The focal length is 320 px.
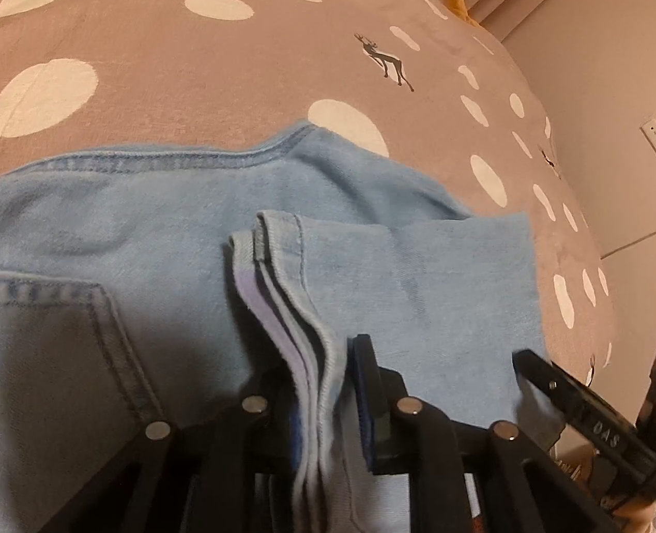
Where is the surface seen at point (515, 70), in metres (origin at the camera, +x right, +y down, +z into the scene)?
(0.554, -0.581, 0.686)

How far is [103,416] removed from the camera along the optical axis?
0.072 m

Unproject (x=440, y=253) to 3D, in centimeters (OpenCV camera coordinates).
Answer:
(6.3, -0.7, 17.0)

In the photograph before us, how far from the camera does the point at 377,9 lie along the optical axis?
1.359 ft

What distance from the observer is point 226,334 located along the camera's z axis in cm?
10.3

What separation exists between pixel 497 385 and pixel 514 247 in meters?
0.104

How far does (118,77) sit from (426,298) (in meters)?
0.211

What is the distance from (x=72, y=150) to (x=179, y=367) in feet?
0.355

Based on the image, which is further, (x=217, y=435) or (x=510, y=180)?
(x=510, y=180)

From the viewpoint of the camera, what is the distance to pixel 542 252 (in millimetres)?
326

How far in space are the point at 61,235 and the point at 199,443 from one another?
7.8cm

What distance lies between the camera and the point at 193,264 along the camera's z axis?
0.104 meters

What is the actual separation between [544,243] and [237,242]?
0.392 metres

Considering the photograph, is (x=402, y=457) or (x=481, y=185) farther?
(x=481, y=185)

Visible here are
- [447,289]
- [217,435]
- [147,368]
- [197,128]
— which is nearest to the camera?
[217,435]

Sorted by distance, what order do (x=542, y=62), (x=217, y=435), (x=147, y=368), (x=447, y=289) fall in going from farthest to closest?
(x=542, y=62) → (x=447, y=289) → (x=147, y=368) → (x=217, y=435)

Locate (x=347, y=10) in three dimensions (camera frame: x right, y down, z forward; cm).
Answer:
(2.8, -38.3, 36.2)

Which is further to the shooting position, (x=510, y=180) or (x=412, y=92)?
(x=510, y=180)

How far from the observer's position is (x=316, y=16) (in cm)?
29.3

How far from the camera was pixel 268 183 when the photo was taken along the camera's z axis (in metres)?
0.140

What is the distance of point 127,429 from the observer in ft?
0.246

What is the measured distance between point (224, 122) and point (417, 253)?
0.125 meters

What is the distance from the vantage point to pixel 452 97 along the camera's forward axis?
39.2 cm
